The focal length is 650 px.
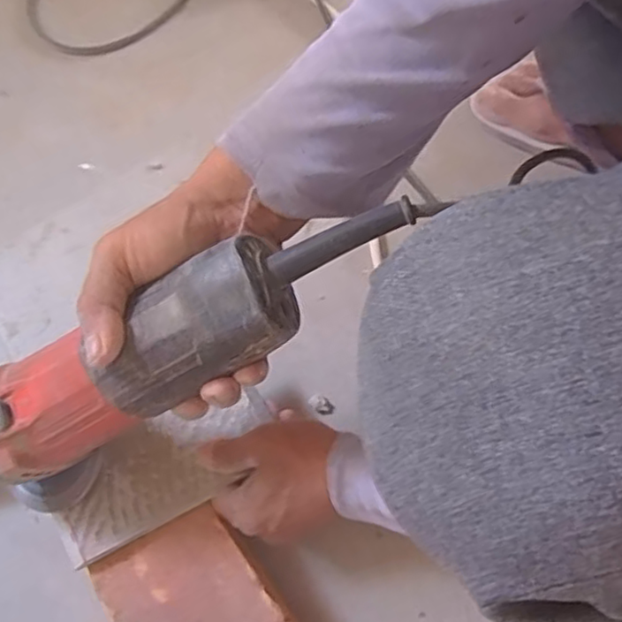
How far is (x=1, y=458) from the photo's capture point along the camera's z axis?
1.139 ft

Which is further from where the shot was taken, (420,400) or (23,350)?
(23,350)

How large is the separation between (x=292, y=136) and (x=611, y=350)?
0.233 metres

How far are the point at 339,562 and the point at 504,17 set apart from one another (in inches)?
13.95

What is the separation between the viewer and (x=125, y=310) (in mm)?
323

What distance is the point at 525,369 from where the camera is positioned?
13.8 centimetres

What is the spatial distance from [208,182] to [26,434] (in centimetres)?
16.5

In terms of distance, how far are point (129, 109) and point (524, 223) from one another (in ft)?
1.888

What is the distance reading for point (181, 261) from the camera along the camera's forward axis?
0.323 meters

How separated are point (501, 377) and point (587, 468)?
0.026 metres

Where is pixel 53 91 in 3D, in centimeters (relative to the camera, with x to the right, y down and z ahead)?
(-25.6, -21.5, 66.4)

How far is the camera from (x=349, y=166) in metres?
0.343

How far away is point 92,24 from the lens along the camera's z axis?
69.9cm

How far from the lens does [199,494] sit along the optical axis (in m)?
0.434

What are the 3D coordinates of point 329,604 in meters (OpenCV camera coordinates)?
(0.013, 0.209, 0.443)

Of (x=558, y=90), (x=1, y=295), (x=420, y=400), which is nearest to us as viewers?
(x=420, y=400)

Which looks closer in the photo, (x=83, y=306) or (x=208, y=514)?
(x=83, y=306)

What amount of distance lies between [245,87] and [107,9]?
0.191m

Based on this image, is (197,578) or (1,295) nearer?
(197,578)

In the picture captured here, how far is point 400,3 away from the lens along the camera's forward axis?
1.052 ft

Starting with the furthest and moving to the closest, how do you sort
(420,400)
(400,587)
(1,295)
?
(1,295) > (400,587) > (420,400)

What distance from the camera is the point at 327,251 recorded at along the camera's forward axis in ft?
1.018

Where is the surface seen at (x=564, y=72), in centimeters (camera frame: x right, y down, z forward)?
(18.8, -17.5, 50.3)
